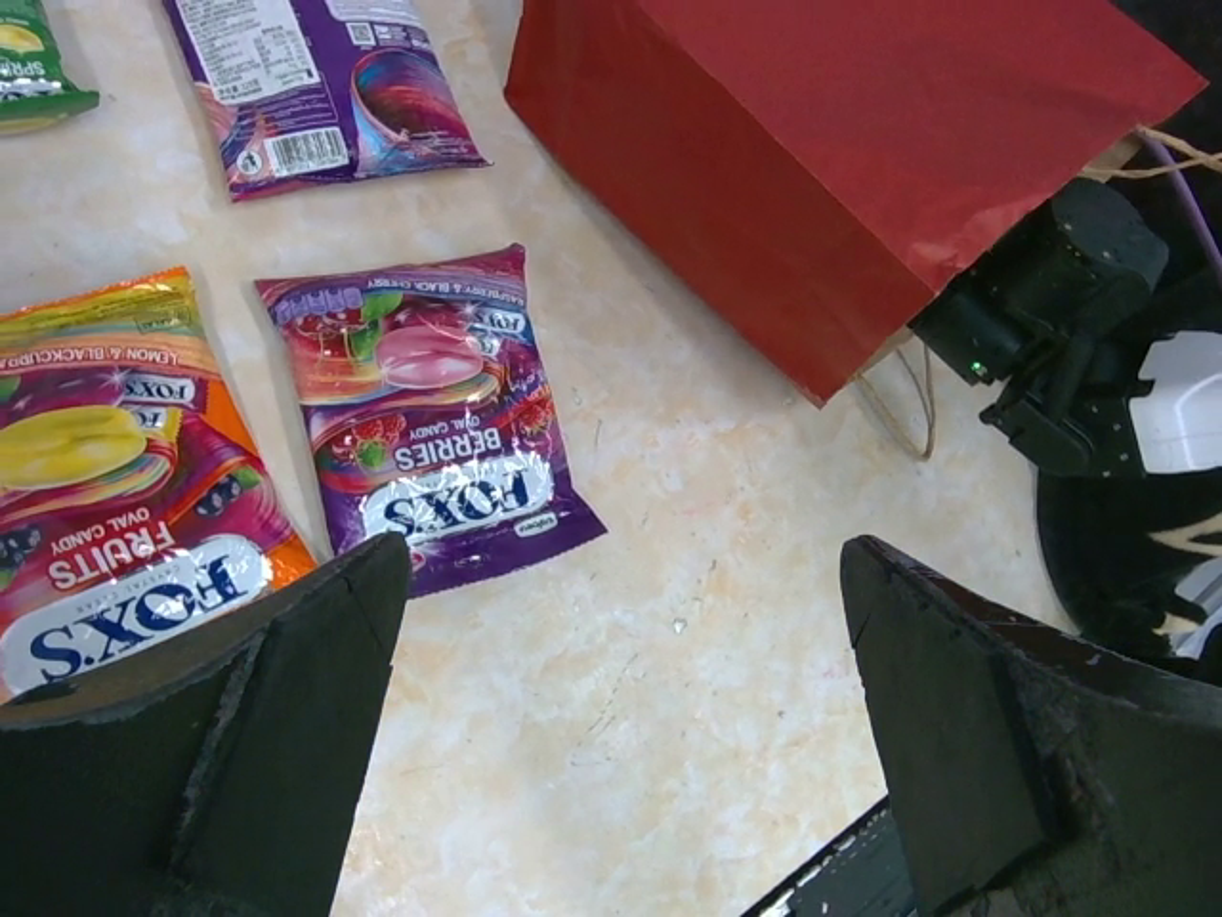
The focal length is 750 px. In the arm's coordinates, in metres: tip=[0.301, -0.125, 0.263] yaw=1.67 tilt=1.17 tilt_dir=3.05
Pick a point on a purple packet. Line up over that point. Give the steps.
Purple packet: pixel (319, 90)
Where the gripper would land: (420, 615)
Gap right in the picture ≈ -0.074 m
Gap up in the picture ≈ 0.247 m
Picture right, in the arm's axes = (cos(yaw), sin(yaw)) = (cos(1.67), sin(1.67)) = (-0.099, 0.995)
Picture up, in the arm's axes = (-sin(yaw), cos(yaw)) = (-0.995, -0.099)
Move = gap right * picture right + gap up * picture up = -0.074 * (-0.099, 0.995) + 0.247 * (-0.995, -0.099) = (-0.238, -0.098) m
Target = tip + move = (0.301, -0.125) + (-0.238, -0.098) = (0.063, -0.223) m
Length of the move = sqrt((-0.238)^2 + (-0.098)^2) = 0.257 m
Lined up to begin with (within 0.02 m)? 0.257 >= 0.02, so no
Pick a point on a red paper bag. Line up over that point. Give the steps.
Red paper bag: pixel (821, 157)
Where the gripper would land: (420, 615)
Gap right in the picture ≈ 0.127 m
Gap up in the picture ≈ 0.186 m
Picture right, in the arm's axes = (cos(yaw), sin(yaw)) = (cos(1.67), sin(1.67)) = (-0.099, 0.995)
Picture up, in the arm's axes = (-sin(yaw), cos(yaw)) = (-0.995, -0.099)
Move = gap right * picture right + gap up * picture up = 0.127 * (-0.099, 0.995) + 0.186 * (-0.995, -0.099) = (-0.198, 0.108) m
Target = tip + move = (0.301, -0.125) + (-0.198, 0.108) = (0.103, -0.017) m
Length of the move = sqrt((-0.198)^2 + 0.108^2) = 0.226 m
Lined up to begin with (within 0.02 m)? 0.226 >= 0.02, so no
